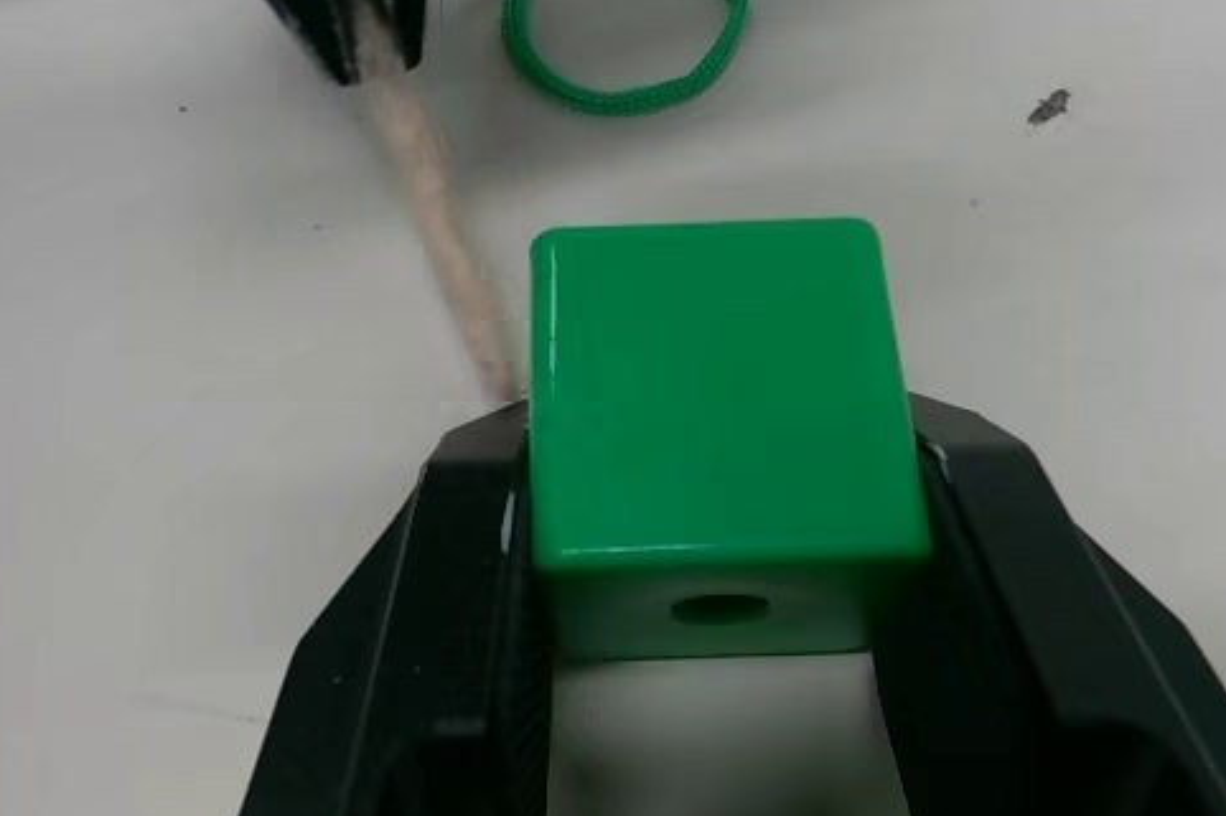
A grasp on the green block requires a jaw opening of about 0.026 m.
